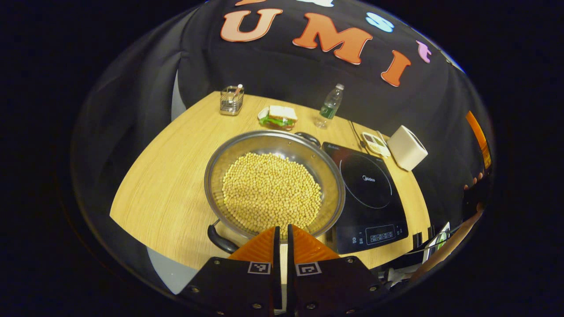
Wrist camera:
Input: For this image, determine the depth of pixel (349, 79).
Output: 55.8 centimeters or so.
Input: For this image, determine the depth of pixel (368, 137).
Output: 55.4 centimeters or so.
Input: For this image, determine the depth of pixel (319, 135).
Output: 50.6 centimeters or so.
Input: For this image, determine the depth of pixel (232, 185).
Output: 25.4 centimeters or so.
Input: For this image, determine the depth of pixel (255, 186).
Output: 26.3 centimeters or so.
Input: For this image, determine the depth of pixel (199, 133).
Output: 37.3 centimeters or so.
